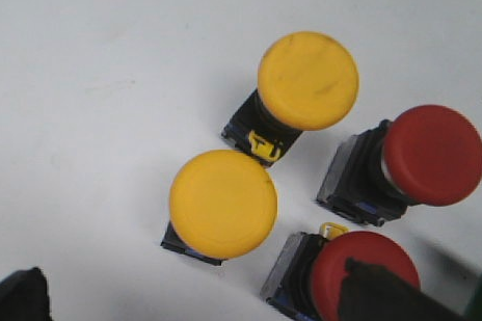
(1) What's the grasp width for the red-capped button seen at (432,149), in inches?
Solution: about 1.5 in
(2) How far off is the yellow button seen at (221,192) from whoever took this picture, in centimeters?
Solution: about 17.7 cm
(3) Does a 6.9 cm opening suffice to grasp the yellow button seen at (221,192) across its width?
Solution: yes
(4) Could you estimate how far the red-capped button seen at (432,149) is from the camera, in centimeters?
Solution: about 18.9 cm
